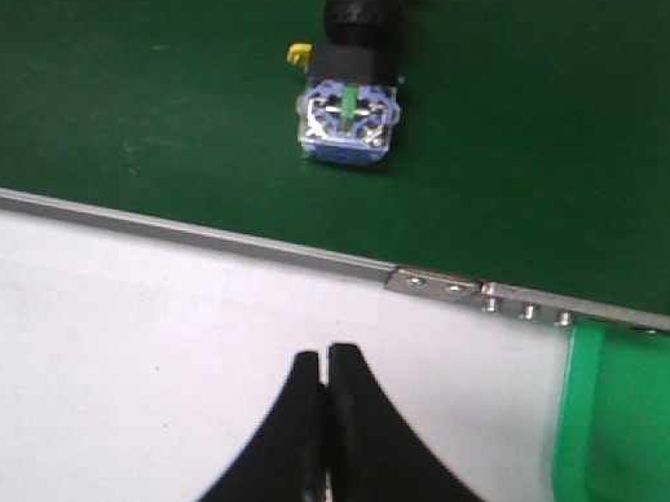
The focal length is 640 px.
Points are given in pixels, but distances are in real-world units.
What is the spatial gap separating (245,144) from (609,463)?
0.714ft

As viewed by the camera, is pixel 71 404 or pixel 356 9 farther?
pixel 71 404

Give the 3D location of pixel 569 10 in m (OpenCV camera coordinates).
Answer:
(0.094, -0.097, 0.256)

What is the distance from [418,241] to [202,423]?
138 mm

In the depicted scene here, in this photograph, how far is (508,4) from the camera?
256 millimetres

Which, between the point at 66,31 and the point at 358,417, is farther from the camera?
the point at 66,31

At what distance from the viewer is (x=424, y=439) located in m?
0.301

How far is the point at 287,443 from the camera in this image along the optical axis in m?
0.082

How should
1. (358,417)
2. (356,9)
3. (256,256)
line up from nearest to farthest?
(358,417) → (356,9) → (256,256)

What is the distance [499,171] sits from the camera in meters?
0.249

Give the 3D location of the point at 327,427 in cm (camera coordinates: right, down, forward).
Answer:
(-0.1, 2.5, 9.1)

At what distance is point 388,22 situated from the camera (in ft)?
0.783

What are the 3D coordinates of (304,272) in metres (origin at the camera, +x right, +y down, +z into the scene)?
(-0.015, 0.010, 0.311)

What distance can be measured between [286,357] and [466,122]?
5.42 inches

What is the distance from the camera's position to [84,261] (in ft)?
1.012

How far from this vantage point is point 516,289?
243 mm

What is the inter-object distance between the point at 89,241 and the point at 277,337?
0.103 metres

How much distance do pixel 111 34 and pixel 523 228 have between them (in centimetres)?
17.9

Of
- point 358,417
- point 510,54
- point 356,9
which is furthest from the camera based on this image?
point 510,54

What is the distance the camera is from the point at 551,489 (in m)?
0.299

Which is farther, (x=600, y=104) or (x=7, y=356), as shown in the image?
(x=7, y=356)

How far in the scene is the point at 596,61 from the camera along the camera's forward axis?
0.835 ft

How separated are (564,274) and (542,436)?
3.81 inches
